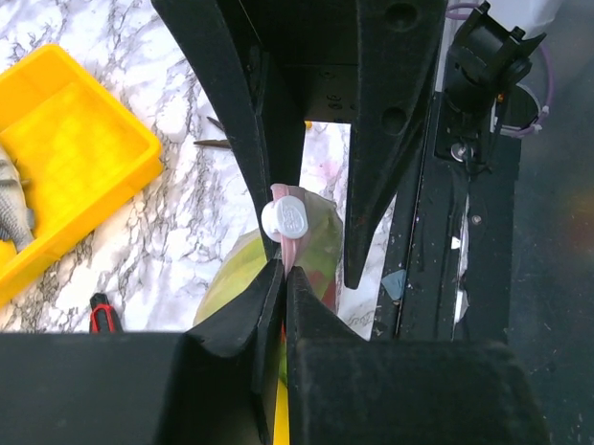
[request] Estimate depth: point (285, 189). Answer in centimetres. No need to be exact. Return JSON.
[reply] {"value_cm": 14}
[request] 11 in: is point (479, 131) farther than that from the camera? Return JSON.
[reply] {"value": true}
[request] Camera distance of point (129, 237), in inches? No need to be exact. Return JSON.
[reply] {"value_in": 19}
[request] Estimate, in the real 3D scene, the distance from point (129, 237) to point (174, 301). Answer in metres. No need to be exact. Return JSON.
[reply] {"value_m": 0.11}
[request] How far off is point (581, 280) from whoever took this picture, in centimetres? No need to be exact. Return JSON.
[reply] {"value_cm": 45}
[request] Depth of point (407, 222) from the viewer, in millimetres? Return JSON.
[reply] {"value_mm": 483}
